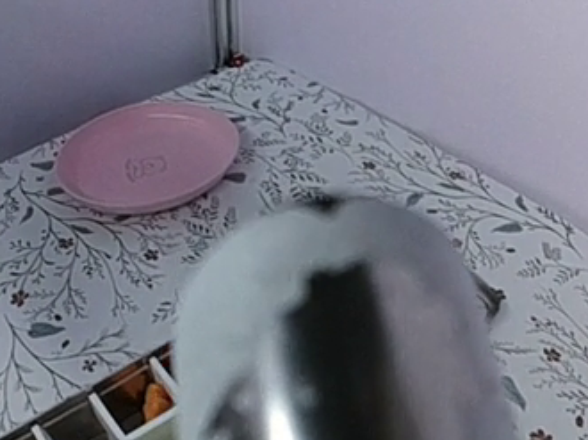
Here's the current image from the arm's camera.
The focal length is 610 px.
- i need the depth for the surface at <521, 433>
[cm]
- about 38.6 centimeters
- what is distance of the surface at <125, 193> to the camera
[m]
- about 0.602 meters
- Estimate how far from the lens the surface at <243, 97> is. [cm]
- about 76.2 centimeters
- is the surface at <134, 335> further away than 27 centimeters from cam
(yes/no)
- yes
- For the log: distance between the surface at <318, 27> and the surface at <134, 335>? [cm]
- about 46.1 centimeters
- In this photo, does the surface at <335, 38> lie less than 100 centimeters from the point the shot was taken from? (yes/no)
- yes
